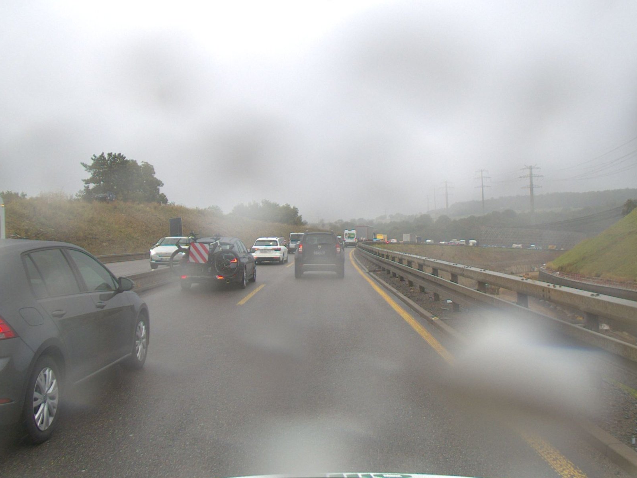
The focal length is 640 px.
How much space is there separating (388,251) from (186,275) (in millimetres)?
8949

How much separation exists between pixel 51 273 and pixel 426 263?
10.8 meters

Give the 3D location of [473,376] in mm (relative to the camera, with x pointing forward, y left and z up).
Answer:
(6889, -1664, -1409)

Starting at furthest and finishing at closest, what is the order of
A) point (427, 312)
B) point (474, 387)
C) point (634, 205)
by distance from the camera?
point (427, 312), point (474, 387), point (634, 205)

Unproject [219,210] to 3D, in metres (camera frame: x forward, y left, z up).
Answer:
(16.68, 2.55, 0.69)

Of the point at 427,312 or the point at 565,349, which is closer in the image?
the point at 565,349

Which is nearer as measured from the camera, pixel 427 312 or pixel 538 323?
pixel 538 323

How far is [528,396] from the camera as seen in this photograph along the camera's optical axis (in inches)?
234

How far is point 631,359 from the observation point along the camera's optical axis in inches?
159

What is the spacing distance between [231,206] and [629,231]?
1342 cm

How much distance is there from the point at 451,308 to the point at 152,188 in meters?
8.27

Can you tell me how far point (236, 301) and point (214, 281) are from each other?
866mm

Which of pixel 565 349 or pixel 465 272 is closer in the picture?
pixel 565 349

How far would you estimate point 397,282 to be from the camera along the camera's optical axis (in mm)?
19430

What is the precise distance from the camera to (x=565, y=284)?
22.7ft

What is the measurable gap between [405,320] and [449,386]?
5.06 m

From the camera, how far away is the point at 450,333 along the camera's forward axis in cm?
970

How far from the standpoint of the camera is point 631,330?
4038 mm

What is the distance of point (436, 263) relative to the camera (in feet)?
44.4

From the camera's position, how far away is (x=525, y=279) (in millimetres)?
8006

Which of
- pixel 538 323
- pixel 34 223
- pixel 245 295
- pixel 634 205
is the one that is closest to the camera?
pixel 634 205

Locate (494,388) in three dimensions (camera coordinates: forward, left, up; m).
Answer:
(6.55, -1.80, -1.45)

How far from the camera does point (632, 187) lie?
400 cm
